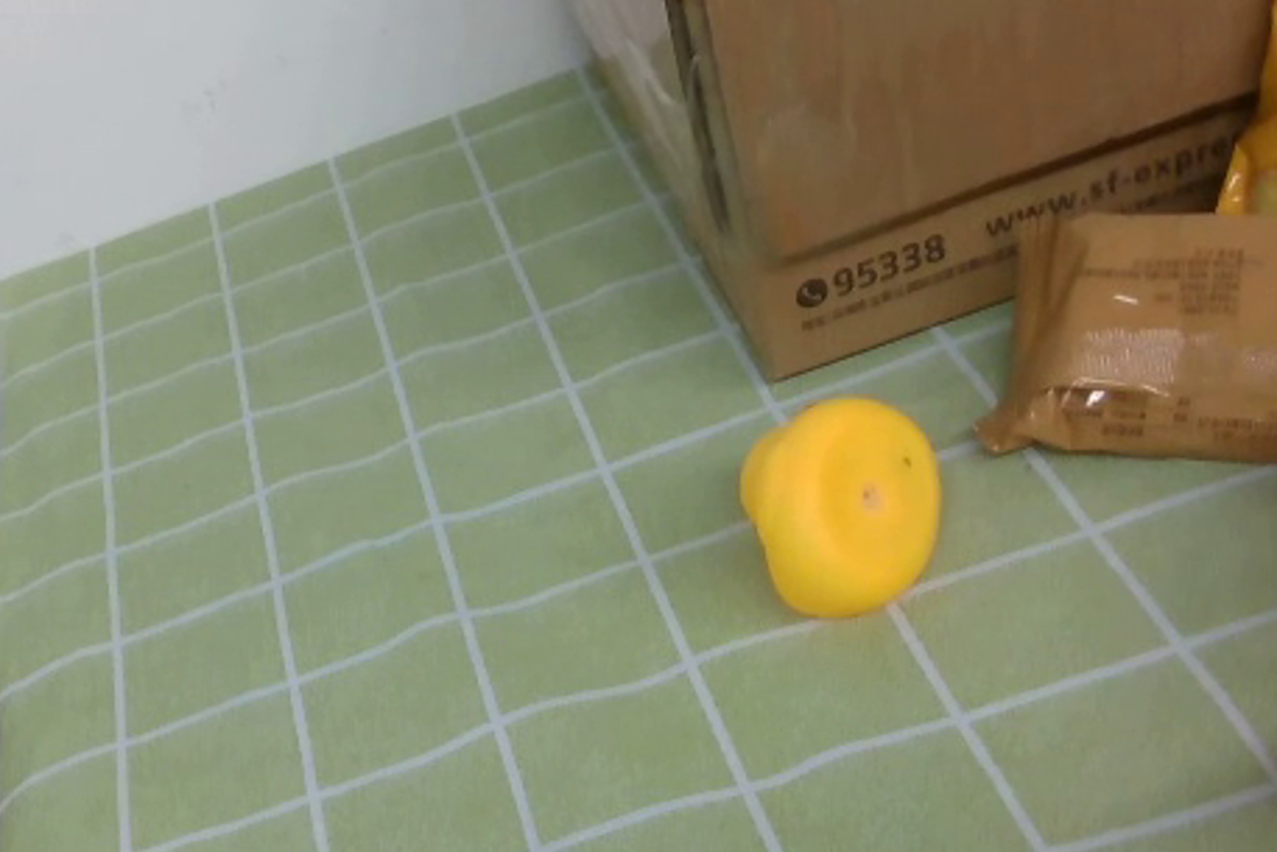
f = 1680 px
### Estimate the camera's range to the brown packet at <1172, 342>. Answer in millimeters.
391 mm

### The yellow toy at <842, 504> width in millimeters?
44 mm

